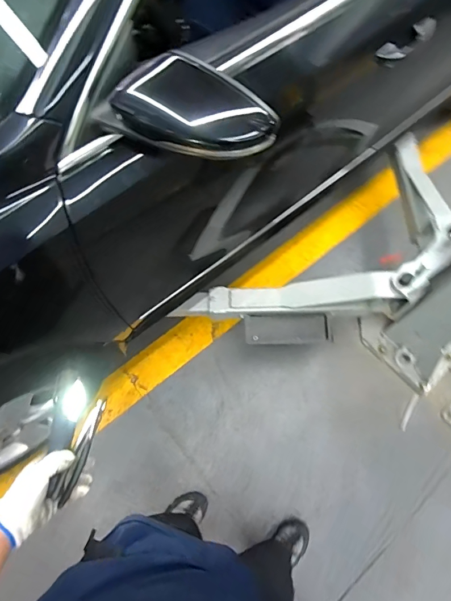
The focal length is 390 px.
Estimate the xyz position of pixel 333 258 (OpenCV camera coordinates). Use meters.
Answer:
(0.525, -0.204, 1.891)

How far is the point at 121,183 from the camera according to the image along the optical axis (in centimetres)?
78.2

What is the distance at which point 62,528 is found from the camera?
1.323 meters

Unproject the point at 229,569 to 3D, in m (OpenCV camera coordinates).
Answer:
(0.006, 0.373, 0.537)

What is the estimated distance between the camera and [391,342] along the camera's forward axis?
1.698 metres

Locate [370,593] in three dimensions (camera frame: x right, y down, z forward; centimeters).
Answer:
(51.1, 103.8, 137.3)

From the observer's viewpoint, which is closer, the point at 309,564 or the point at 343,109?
the point at 343,109

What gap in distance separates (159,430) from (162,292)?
0.584 metres

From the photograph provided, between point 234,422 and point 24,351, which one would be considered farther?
point 234,422

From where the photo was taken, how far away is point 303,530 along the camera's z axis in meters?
1.327

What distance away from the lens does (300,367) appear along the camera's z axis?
164.7cm

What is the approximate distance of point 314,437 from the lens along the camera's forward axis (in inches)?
61.43

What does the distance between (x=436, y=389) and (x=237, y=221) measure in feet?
3.671

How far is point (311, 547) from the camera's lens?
1424 millimetres

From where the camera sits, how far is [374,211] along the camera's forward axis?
199.7 centimetres

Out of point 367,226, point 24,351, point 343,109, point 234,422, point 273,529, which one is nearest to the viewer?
point 24,351

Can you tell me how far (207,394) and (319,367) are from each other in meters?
0.491

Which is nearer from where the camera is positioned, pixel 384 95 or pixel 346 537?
pixel 384 95

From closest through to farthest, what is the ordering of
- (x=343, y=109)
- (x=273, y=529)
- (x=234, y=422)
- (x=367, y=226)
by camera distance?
(x=343, y=109) < (x=273, y=529) < (x=234, y=422) < (x=367, y=226)

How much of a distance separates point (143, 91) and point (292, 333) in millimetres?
1048

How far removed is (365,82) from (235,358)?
3.611 ft

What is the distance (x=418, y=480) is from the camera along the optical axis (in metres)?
1.544

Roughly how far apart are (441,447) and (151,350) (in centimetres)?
127.2
